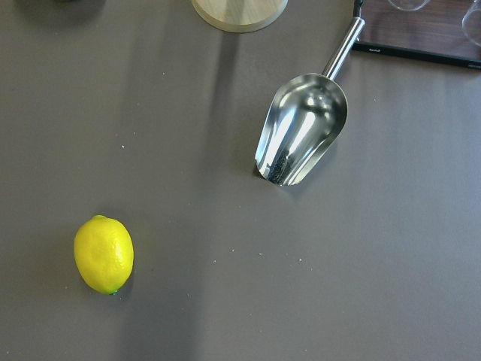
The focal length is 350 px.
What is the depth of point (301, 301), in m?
0.435
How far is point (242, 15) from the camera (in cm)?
50.4
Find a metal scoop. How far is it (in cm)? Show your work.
Pixel: (301, 131)
Opposite edges: (297, 76), (347, 114)
Apparent span = √((347 − 297)² + (114 − 76)²) = 63 px
True span ≈ 8.3 cm
Depth = focal length × true span ÷ apparent span = 350 × 8.3 ÷ 63 = 46.1 cm
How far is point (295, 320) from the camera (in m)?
0.430
